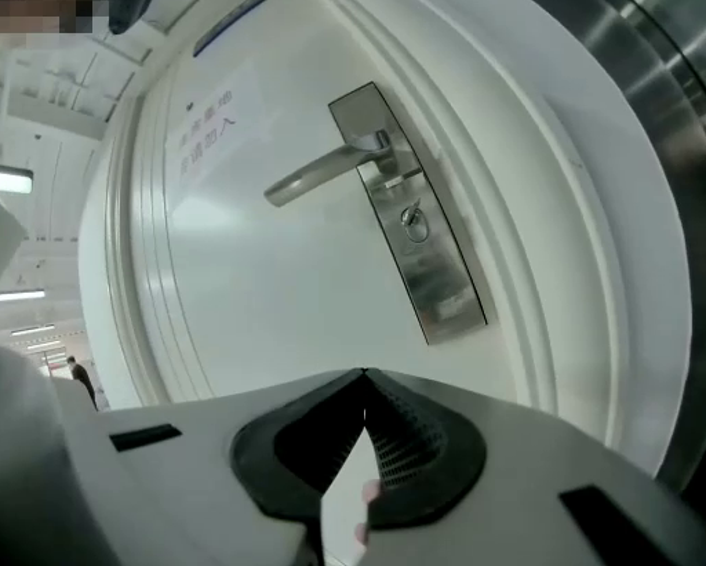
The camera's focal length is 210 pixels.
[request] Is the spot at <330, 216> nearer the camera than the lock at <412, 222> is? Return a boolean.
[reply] False
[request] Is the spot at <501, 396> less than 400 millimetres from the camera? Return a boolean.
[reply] True
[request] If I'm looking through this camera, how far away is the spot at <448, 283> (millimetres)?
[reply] 200 millimetres.
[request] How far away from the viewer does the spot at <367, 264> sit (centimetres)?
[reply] 23.3 centimetres.
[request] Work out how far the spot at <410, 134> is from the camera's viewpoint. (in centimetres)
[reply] 19.7 centimetres.
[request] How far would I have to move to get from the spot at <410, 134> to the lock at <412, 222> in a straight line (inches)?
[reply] 4.2 inches.
